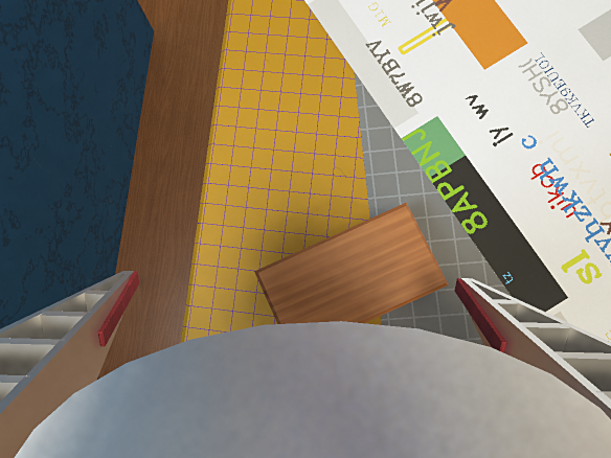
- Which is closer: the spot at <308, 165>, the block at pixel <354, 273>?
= block at pixel <354, 273>
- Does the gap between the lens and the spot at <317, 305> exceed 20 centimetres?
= no
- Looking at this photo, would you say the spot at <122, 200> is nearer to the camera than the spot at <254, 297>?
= no
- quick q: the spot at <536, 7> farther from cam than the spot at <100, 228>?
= no
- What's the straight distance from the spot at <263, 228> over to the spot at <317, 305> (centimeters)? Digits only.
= 4.6
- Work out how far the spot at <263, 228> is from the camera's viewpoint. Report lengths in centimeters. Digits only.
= 19.9
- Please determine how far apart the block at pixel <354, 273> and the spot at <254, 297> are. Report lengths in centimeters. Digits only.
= 4.6
